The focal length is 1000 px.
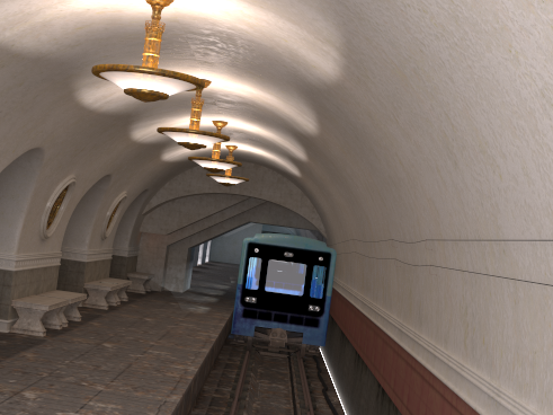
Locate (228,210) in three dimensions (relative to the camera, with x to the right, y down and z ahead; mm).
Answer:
(-1442, 84, 29574)

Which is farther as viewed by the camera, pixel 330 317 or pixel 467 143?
pixel 330 317

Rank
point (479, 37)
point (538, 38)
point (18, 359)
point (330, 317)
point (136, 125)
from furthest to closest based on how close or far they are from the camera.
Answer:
point (330, 317)
point (136, 125)
point (18, 359)
point (479, 37)
point (538, 38)

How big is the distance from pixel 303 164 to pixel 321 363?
7.65m

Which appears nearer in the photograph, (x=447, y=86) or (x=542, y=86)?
(x=542, y=86)

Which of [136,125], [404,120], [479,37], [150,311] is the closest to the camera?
[479,37]

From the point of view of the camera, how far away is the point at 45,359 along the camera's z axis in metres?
13.2

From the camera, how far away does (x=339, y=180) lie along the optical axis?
16183 mm

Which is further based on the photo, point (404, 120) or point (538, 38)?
point (404, 120)

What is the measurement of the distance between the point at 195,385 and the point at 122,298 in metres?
10.5

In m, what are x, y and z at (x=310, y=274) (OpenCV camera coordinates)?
(0.75, 1.52, 22.84)

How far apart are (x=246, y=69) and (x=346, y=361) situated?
957 cm

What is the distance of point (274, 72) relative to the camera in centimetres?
1125

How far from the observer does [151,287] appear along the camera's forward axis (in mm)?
29501

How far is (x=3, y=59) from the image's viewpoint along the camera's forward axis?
9787mm

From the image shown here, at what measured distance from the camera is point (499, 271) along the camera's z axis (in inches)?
262

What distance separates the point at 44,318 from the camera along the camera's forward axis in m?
16.7

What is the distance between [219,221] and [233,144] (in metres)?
6.84

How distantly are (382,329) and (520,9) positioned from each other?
9.58m

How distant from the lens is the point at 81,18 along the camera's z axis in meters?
9.50

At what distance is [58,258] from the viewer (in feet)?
60.5

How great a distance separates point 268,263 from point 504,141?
17.4 meters

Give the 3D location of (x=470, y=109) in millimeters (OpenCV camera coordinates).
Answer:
(1111, -562, 5926)
